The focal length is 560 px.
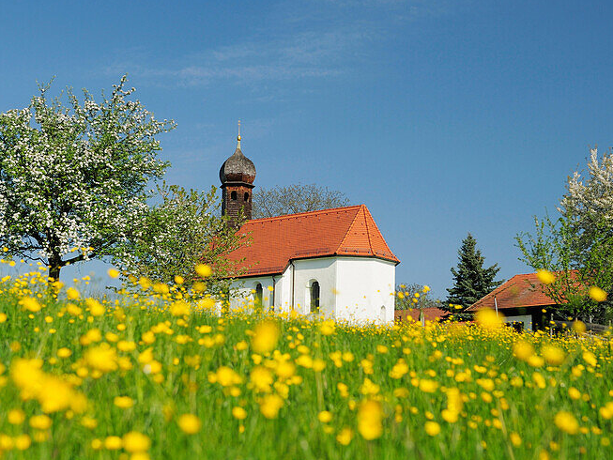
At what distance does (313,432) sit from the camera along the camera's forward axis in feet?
9.86

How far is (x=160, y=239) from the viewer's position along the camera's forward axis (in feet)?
85.4

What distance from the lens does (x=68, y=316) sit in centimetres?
574

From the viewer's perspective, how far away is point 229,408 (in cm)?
339

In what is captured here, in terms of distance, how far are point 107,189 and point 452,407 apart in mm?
25915

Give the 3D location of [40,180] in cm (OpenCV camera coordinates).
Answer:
(-1174, -218, 2499)

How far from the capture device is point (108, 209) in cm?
2538

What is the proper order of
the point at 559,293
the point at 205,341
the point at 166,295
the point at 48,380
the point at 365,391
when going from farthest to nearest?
the point at 559,293 > the point at 166,295 > the point at 205,341 > the point at 365,391 > the point at 48,380

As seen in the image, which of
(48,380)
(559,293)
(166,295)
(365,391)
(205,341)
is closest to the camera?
(48,380)

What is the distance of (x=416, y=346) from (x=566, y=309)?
22059 mm

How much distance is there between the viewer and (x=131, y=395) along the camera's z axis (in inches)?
133

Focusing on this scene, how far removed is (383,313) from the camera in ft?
118

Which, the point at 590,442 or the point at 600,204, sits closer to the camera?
the point at 590,442

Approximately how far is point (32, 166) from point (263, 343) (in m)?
25.3

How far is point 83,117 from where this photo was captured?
91.0 feet

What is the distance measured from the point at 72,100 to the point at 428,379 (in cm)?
2769

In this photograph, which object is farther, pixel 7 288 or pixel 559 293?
pixel 559 293

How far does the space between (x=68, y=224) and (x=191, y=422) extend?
25080 mm

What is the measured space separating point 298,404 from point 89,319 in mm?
2880

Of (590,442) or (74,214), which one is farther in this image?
(74,214)

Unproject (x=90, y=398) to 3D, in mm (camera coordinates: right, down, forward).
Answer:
(-1233, 961, 3262)

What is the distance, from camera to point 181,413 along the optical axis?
305cm

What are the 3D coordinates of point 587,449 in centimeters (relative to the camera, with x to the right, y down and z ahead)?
(158, 123, 320)
